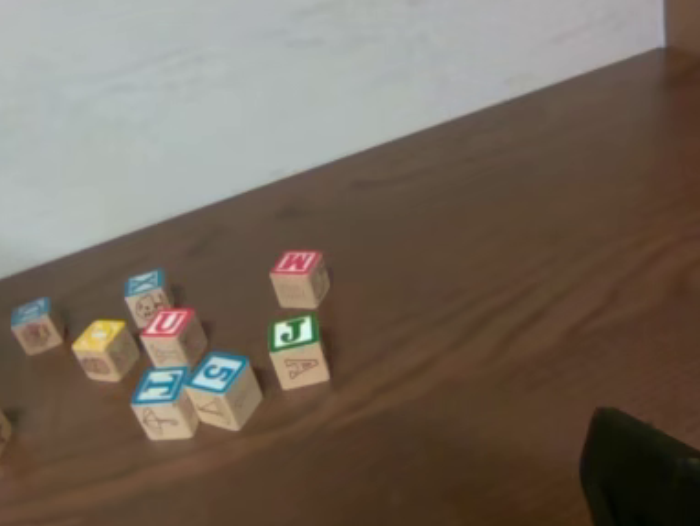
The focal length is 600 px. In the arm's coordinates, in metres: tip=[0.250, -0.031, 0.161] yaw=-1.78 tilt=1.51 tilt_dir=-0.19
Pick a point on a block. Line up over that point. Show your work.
Block: at (224, 389)
Spot straight below the gripper: below the picture
Error right in the picture ~ -0.066 m
Error up in the picture ~ 0.187 m
Picture right, in the arm's axes = (cos(yaw), sin(yaw)) = (cos(-1.78), sin(-1.78)) = (-0.208, -0.978)
Picture up, in the arm's axes = (-sin(yaw), cos(yaw)) = (0.978, -0.208)
Move = error right * picture right + error up * picture up = -0.066 * (-0.208, -0.978) + 0.187 * (0.978, -0.208) = (0.197, 0.026) m
Goal = tip + move = (0.250, -0.031) + (0.197, 0.026) = (0.447, -0.005) m
Length of the move = sqrt(0.197**2 + 0.026**2) = 0.199 m
Lined up before the move (within 0.02 m)? 0.199 >= 0.02, so no
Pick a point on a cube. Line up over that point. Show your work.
Cube: at (297, 345)
Spot straight below the gripper: below the picture
Error right in the picture ~ -0.023 m
Error up in the picture ~ 0.212 m
Picture right, in the arm's axes = (cos(yaw), sin(yaw)) = (cos(-1.78), sin(-1.78)) = (-0.208, -0.978)
Picture up, in the arm's axes = (-sin(yaw), cos(yaw)) = (0.978, -0.208)
Move = error right * picture right + error up * picture up = -0.023 * (-0.208, -0.978) + 0.212 * (0.978, -0.208) = (0.212, -0.022) m
Goal = tip + move = (0.250, -0.031) + (0.212, -0.022) = (0.462, -0.053) m
Length of the move = sqrt(0.212**2 + (-0.022)**2) = 0.213 m
Lined up before the move (within 0.02 m)? 0.213 >= 0.02, so no
